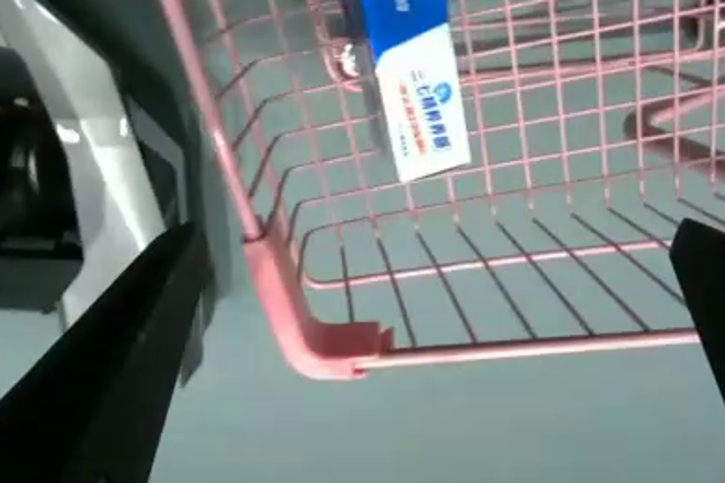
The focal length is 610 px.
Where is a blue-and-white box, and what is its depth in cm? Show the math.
Pixel: (405, 41)
Opposite edges: (370, 57), (451, 40)
Apparent size = √((451 − 370)² + (57 − 40)²) = 83 px
Physical size ≈ 3.9 cm
Depth = focal length × physical size / apparent size = 610 × 3.9 / 83 = 28.7 cm
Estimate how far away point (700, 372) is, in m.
1.225
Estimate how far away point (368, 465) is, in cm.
129.8
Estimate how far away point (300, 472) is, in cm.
129.4
